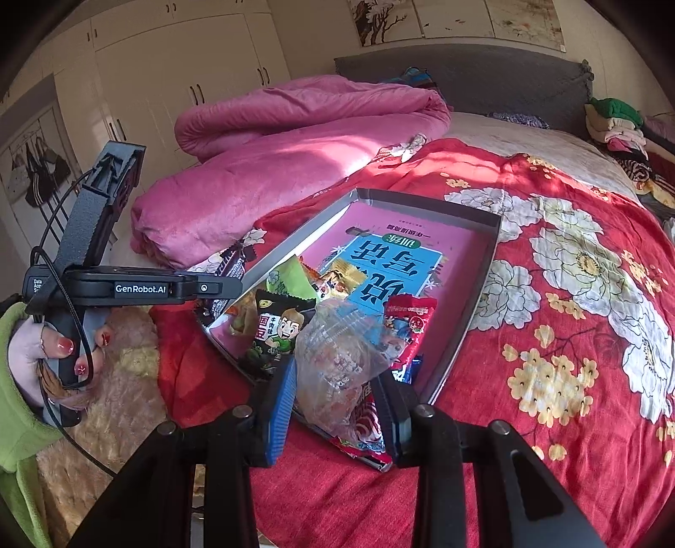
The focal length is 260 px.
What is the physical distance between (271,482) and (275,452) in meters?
0.12

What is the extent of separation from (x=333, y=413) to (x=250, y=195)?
391 millimetres

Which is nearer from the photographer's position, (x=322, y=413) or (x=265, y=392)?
(x=265, y=392)

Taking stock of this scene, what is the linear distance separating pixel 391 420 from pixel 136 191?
2.35 meters

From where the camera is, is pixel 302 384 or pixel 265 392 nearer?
pixel 265 392

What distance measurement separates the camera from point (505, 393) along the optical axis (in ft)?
0.50

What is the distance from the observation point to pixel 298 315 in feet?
0.61

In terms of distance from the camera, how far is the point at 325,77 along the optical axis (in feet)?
2.36

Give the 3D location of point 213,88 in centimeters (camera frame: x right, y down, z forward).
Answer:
(-109.9, -187.1, 158.7)

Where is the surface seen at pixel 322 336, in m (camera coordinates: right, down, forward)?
(-0.006, 0.020, 0.125)

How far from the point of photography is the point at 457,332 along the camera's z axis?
0.625ft

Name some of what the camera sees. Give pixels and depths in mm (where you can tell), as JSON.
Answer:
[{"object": "beige fluffy mat", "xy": [118, 401]}, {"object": "crinkled clear packet", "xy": [338, 363]}, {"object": "red floral bedspread", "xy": [549, 295], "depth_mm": 195}, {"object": "rolled pink quilt", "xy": [274, 160], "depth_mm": 448}]

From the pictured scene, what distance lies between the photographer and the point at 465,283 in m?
0.24

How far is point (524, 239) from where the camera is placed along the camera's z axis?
0.867 feet

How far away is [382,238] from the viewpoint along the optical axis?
1.051 feet

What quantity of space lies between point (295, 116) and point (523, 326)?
0.79m

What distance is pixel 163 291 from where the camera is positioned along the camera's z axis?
13.1cm

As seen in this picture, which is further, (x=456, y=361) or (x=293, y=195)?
(x=293, y=195)
